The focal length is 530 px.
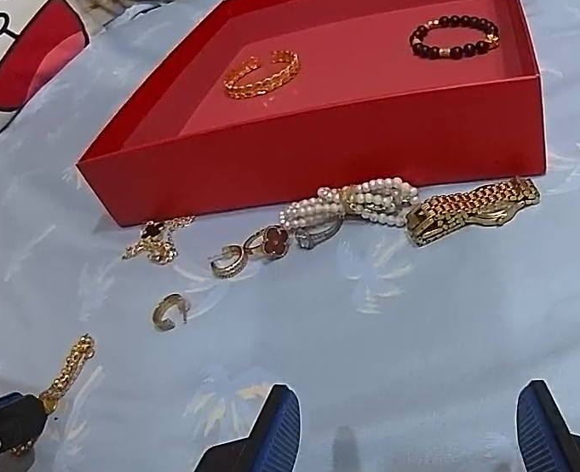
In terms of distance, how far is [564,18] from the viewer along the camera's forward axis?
0.313 m

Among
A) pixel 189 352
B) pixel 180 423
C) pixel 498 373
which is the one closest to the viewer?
pixel 498 373

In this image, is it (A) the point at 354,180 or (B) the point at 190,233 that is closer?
(A) the point at 354,180

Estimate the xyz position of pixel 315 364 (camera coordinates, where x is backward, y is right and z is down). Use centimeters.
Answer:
(-18.7, 0.8, 4.6)

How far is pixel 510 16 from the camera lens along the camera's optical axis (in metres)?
0.320

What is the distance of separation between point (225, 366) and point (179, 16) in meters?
0.507

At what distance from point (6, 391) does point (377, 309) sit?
203 mm

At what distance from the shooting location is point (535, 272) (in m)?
0.178

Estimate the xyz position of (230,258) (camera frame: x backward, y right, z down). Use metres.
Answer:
(-0.250, -0.028, 0.010)

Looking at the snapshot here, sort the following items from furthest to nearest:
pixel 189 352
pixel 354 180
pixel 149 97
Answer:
pixel 149 97 → pixel 354 180 → pixel 189 352

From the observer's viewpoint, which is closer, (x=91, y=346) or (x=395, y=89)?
(x=91, y=346)

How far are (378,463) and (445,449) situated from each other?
0.021 meters

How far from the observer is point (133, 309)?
25.1 centimetres

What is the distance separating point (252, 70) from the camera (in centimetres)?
40.9

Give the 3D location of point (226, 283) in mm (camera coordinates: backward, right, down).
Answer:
(-238, -29, 21)

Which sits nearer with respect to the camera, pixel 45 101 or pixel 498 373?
pixel 498 373

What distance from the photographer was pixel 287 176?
0.252 meters

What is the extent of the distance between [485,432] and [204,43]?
369 mm

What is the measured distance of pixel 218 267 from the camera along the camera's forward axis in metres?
0.244

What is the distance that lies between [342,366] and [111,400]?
10.5cm

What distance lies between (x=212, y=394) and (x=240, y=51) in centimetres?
34.2

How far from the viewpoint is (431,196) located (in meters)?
0.229

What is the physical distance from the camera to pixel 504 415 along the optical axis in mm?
144
